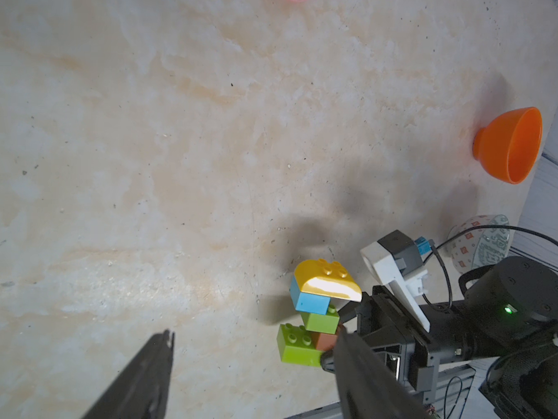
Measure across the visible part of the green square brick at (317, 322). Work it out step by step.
True span ≈ 3.7 cm
Edges: (304, 326), (339, 317)
Span in pixels = √((339 − 304)² + (326 − 317)²) = 36 px
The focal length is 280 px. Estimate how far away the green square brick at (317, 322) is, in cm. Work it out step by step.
Depth = focal length × true span ÷ span in pixels = 280 × 3.7 ÷ 36 = 28.8 cm
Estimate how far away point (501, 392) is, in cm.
26.7
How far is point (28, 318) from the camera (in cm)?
20.5
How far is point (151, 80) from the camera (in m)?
0.214
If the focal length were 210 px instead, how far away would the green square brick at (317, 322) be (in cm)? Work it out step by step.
Depth = focal length × true span ÷ span in pixels = 210 × 3.7 ÷ 36 = 21.6 cm
